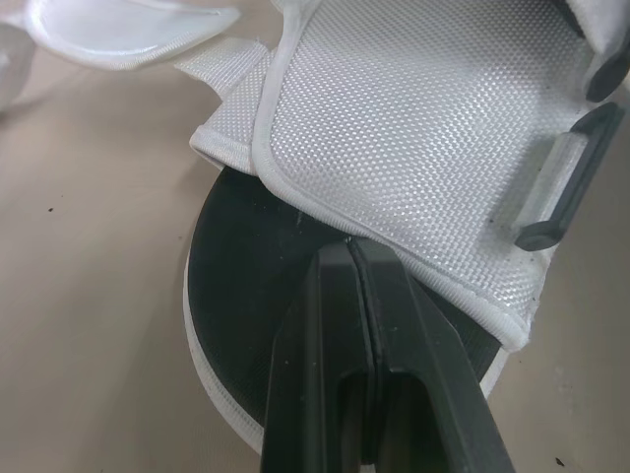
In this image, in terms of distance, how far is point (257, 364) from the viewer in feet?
0.288

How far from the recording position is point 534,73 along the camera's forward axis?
10.0cm

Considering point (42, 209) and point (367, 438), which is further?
point (42, 209)

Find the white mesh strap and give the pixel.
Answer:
(413, 128)

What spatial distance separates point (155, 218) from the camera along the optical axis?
0.492 ft

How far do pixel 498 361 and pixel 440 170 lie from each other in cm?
4.7

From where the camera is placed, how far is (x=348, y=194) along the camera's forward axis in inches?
3.73

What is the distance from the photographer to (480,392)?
5.7 centimetres

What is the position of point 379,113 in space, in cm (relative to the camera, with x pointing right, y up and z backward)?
(1.7, 3.2, -10.3)

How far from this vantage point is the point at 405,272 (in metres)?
0.073

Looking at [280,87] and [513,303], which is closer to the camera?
[513,303]

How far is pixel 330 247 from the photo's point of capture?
85 millimetres

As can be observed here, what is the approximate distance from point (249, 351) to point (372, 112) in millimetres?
68

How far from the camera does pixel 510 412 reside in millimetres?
93

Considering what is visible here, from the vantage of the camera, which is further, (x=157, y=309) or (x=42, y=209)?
(x=42, y=209)

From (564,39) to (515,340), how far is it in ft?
0.257

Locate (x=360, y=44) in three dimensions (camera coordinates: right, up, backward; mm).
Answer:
(13, 55, -111)

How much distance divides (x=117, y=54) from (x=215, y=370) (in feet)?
0.369
